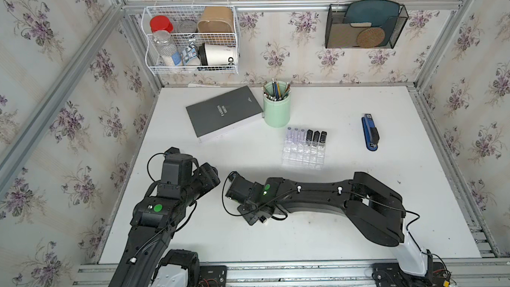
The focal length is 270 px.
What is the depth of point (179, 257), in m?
0.659
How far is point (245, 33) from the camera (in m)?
1.087
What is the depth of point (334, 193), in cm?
53.3
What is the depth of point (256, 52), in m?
1.152
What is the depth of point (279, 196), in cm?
61.1
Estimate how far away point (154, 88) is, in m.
1.227
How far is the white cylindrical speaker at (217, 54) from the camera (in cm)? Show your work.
Physical size ≈ 12.6 cm
Endpoints: (198, 54), (236, 54)
Apparent size = 236 - 198 = 38 px
Depth = focal length × physical size / apparent size = 270 × 12.6 / 38 = 89.5 cm
